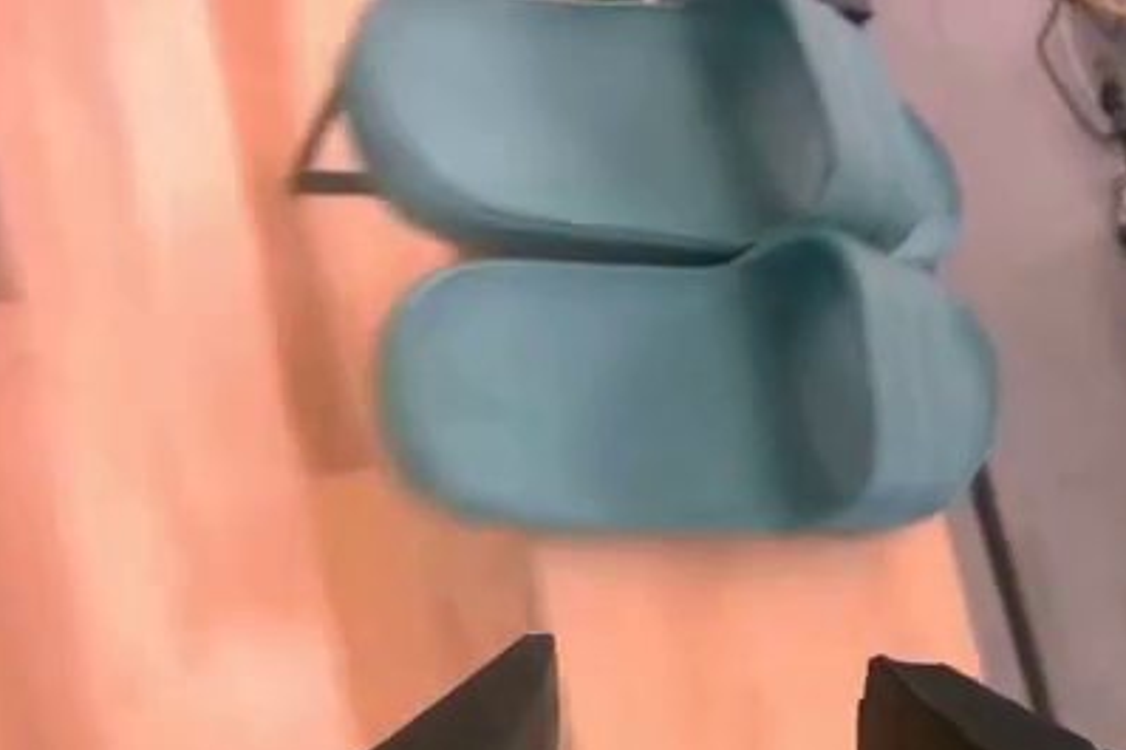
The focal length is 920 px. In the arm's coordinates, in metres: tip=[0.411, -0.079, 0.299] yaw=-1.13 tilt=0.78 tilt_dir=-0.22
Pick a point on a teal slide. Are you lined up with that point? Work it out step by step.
Teal slide: at (751, 394)
Going straight down, the gripper lands at: (242, 708)
Gap right in the picture ≈ 0.127 m
Gap up in the picture ≈ 0.105 m
Picture right, in the arm's axes = (cos(yaw), sin(yaw)) = (cos(-1.13), sin(-1.13)) = (0.427, -0.904)
Picture up, in the arm's axes = (-sin(yaw), cos(yaw)) = (0.904, 0.427)
Move = gap right × picture right + gap up × picture up = 0.127 × (0.427, -0.904) + 0.105 × (0.904, 0.427) = (0.149, -0.070) m
Goal = tip + move = (0.411, -0.079) + (0.149, -0.070) = (0.560, -0.149) m
Length of the move = √(0.149² + (-0.070)²) = 0.165 m
Lined up (within 0.02 m)? 0.165 ≥ 0.02, so no
